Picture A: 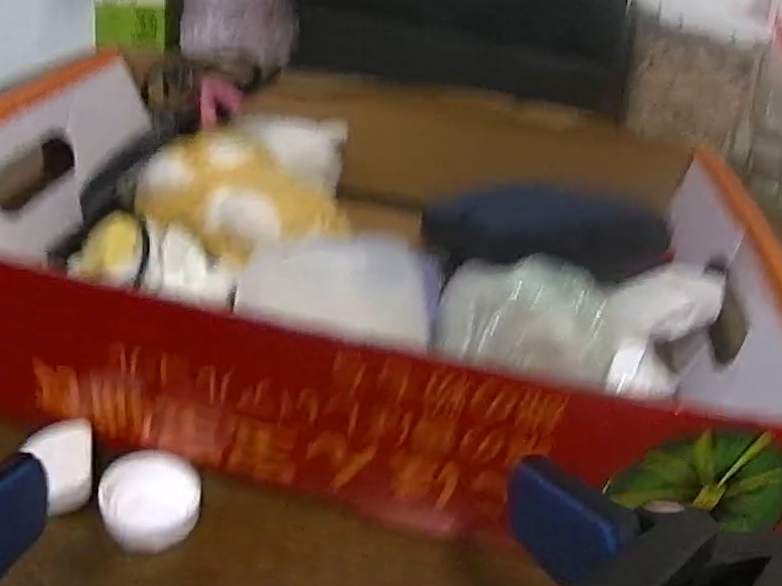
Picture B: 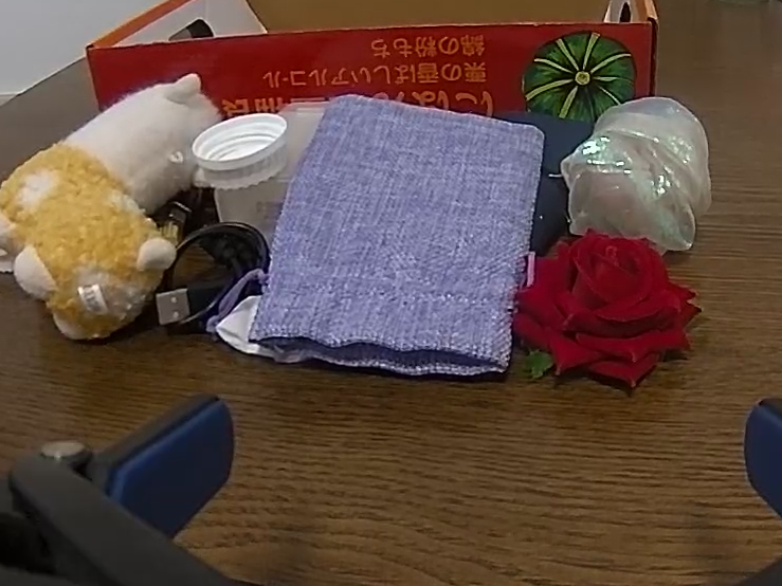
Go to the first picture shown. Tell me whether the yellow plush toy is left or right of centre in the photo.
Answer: Left
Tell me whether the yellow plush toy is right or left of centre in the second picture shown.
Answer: Left
